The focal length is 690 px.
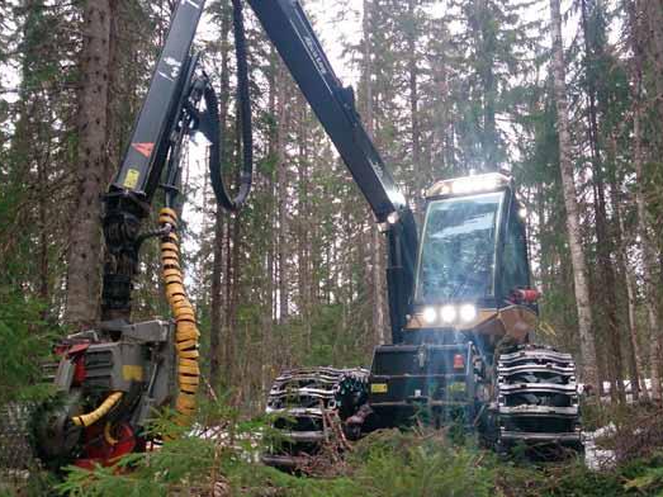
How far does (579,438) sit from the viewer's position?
22.5 feet

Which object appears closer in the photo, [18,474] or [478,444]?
[18,474]

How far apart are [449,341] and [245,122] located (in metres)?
3.41

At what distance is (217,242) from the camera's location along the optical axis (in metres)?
16.4

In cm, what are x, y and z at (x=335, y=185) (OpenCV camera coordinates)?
(14, -231, 2558)

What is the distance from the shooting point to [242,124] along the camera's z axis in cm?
794

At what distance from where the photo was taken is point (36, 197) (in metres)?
8.53

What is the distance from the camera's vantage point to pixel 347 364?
20.5m

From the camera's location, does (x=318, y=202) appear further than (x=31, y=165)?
Yes

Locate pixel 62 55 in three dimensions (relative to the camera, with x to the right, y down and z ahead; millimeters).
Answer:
(-4116, -2963, 10758)

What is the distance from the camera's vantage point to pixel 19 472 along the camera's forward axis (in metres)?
5.22

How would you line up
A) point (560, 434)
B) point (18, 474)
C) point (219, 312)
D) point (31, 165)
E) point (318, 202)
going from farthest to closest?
point (318, 202) > point (219, 312) > point (31, 165) > point (560, 434) > point (18, 474)

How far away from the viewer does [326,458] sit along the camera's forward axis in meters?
6.32

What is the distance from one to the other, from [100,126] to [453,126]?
1918 centimetres

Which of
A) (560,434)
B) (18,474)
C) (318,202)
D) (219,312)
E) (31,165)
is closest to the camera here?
(18,474)

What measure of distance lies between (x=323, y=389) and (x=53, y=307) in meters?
4.42

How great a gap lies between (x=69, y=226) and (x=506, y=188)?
19.0ft

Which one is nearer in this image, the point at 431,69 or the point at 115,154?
the point at 115,154

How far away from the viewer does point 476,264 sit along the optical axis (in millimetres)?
8683

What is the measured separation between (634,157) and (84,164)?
1360 centimetres

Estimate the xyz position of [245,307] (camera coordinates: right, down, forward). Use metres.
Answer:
(-2.18, 1.49, 17.66)

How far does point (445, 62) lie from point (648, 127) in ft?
58.6

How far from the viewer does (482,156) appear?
22195mm
